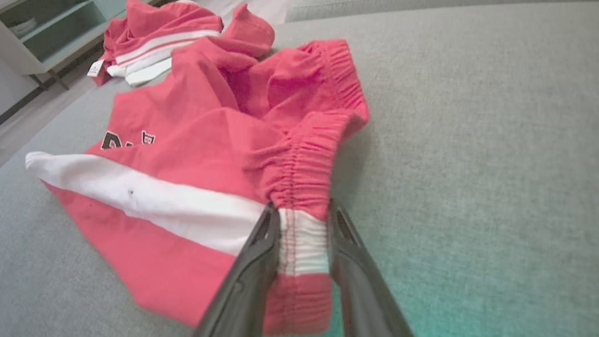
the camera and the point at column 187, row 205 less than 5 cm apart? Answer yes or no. No.
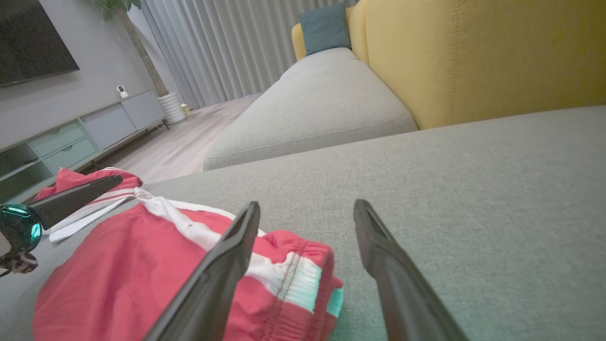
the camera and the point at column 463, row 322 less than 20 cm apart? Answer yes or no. Yes.
